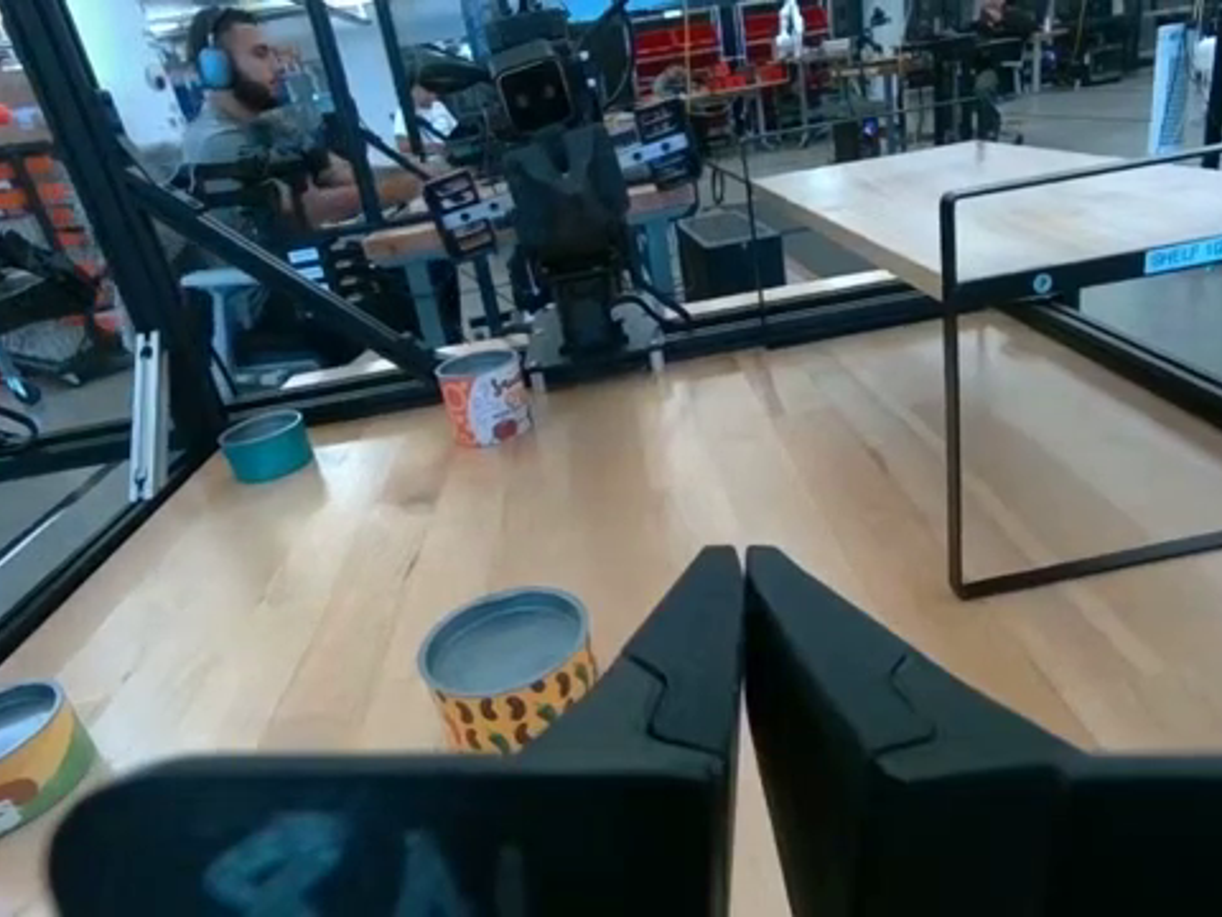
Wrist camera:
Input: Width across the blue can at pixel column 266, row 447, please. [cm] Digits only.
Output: 6
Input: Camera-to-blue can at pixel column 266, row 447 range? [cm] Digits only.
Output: 64
